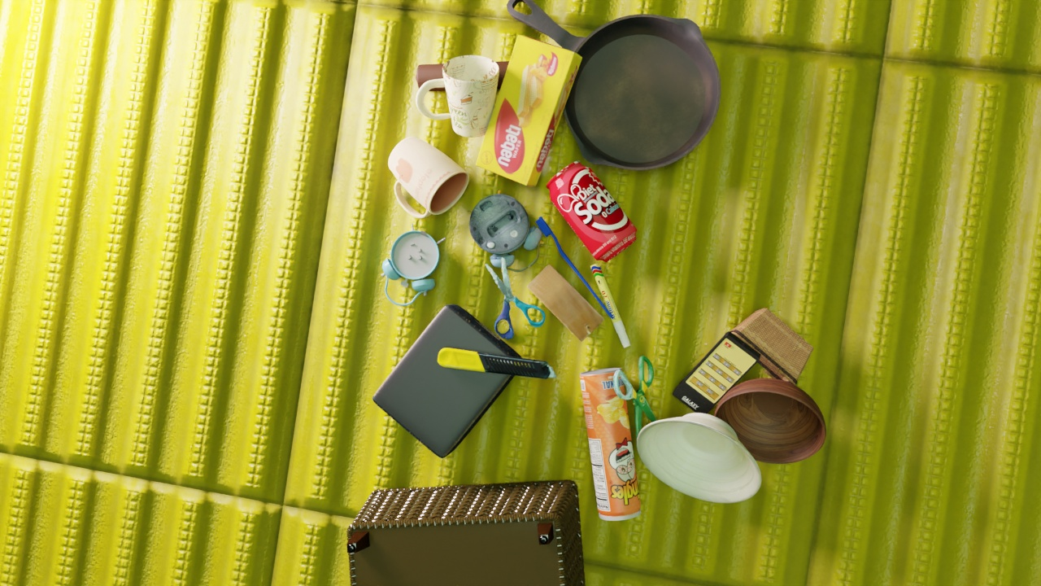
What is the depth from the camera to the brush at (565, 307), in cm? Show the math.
Edges: (536, 275), (593, 331)
Real span across the line of sight ≈ 11.9 cm
Apparent span = √((593 - 536)² + (331 - 275)²) = 80 px
Focal length ≈ 750 px
Depth = focal length × real span / apparent span = 750 × 11.9 / 80 = 111.6 cm
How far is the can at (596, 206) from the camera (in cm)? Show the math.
Edges: (561, 170), (621, 251)
Real span across the line of sight ≈ 14.9 cm
Apparent span = √((621 - 561)² + (251 - 170)²) = 101 px
Depth = focal length × real span / apparent span = 750 × 14.9 / 101 = 110.6 cm
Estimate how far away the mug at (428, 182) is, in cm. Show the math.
Edges: (389, 154), (454, 205)
Real span across the line of sight ≈ 12.5 cm
Apparent span = √((454 - 389)² + (205 - 154)²) = 83 px
Depth = focal length × real span / apparent span = 750 × 12.5 / 83 = 113.0 cm
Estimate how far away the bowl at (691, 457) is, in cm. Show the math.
Edges: (642, 428), (760, 487)
Real span across the line of sight ≈ 18.7 cm
Apparent span = √((760 - 642)² + (487 - 428)²) = 132 px
Depth = focal length × real span / apparent span = 750 × 18.7 / 132 = 106.2 cm
